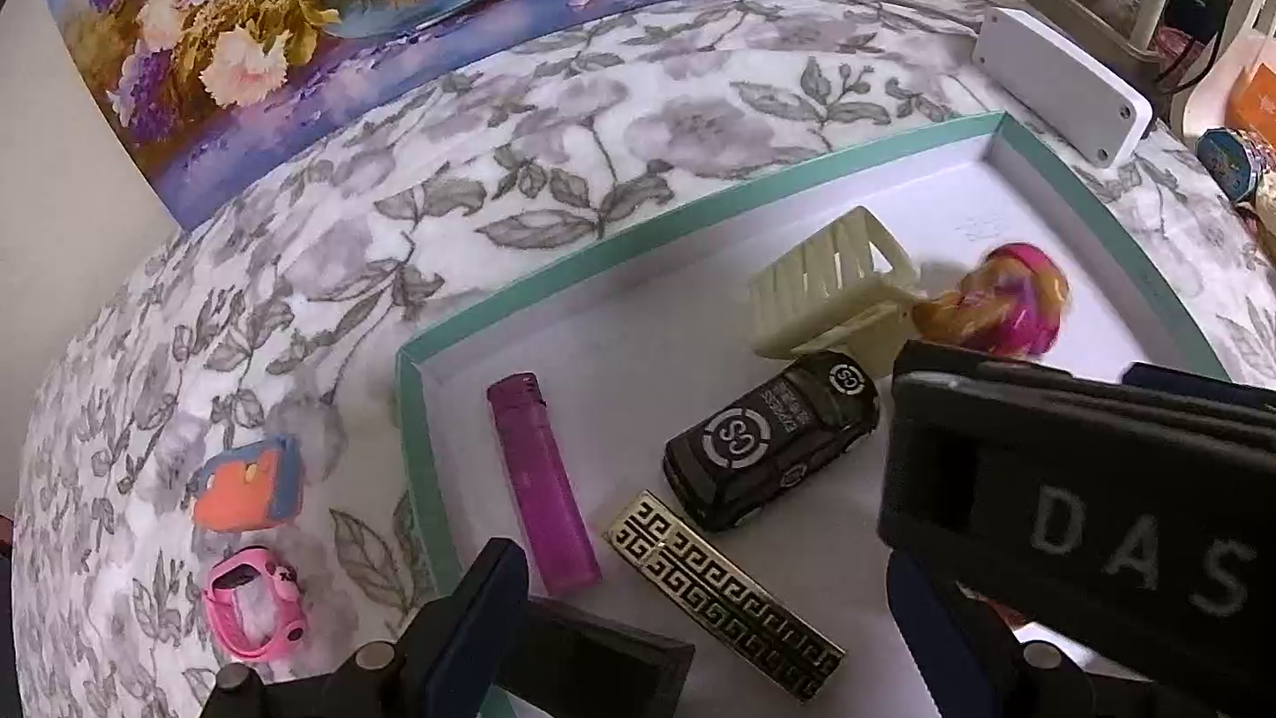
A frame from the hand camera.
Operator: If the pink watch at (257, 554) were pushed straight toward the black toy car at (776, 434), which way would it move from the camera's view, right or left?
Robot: right
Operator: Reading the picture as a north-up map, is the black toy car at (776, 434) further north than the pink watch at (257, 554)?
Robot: yes
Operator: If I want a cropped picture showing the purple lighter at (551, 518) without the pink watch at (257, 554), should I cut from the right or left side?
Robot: left
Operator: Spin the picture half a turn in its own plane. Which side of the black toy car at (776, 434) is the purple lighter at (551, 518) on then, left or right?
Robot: right
